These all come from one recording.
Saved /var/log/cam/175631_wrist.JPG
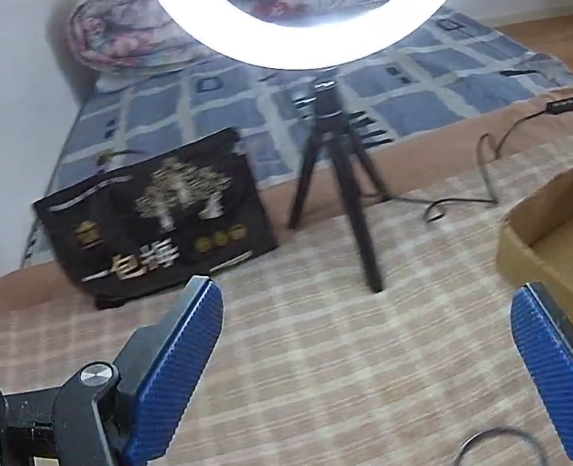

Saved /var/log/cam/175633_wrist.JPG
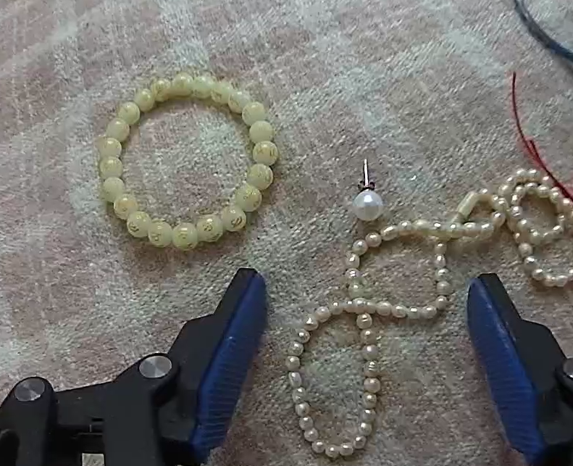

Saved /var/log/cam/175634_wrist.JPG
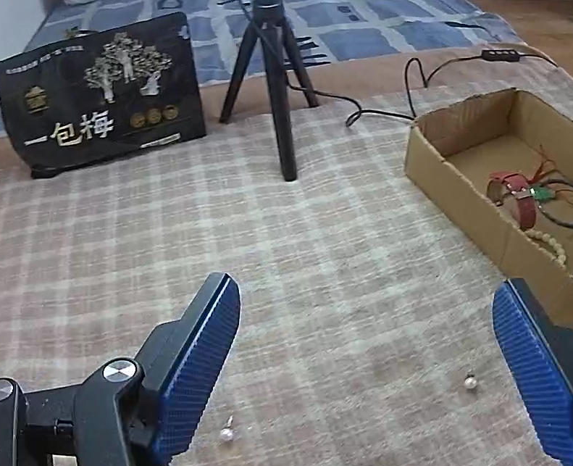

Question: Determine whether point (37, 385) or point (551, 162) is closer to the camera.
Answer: Of point (37, 385) and point (551, 162), the shallower in depth is point (37, 385).

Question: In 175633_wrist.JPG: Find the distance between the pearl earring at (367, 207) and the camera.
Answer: The distance between the lens and the pearl earring at (367, 207) is 12.4 centimetres.

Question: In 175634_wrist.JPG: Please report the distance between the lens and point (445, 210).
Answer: The camera is separated from point (445, 210) by 39.8 centimetres.

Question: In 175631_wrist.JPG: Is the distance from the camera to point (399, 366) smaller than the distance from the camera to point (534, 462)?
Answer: no

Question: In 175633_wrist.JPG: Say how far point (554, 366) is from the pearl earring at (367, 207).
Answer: The estimated distance from the pearl earring at (367, 207) to point (554, 366) is 6.7 centimetres.

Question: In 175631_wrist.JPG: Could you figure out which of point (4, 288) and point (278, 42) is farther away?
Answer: Of point (4, 288) and point (278, 42), the one sitting further away is point (4, 288).

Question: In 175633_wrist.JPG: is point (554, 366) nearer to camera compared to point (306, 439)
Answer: yes

